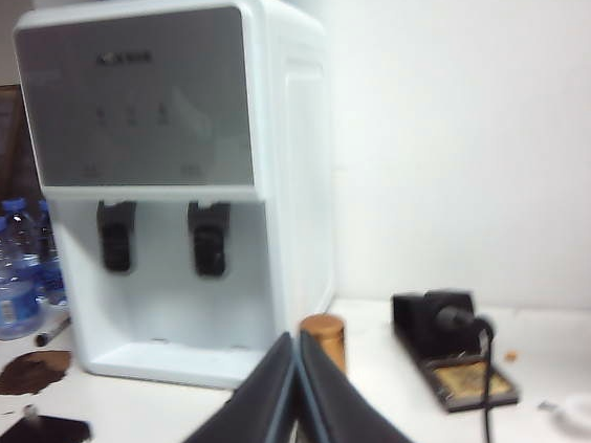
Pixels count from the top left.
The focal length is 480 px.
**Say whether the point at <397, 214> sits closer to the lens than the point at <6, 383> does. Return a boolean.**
False

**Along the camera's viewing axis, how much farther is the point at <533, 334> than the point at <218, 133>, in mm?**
188

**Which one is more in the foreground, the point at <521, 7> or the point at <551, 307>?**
point at <521, 7>

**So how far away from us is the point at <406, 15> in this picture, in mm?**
571

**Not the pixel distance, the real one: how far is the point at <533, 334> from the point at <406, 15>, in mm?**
413

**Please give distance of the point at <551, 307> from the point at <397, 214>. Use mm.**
235

